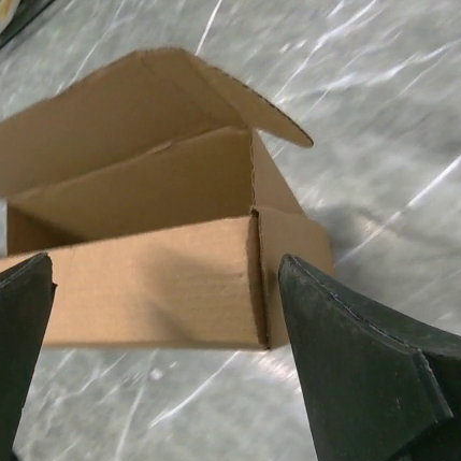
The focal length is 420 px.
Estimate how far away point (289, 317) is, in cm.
14.1
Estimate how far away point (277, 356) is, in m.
0.23
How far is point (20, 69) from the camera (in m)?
0.46
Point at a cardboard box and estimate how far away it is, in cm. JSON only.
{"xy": [142, 174], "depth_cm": 21.8}
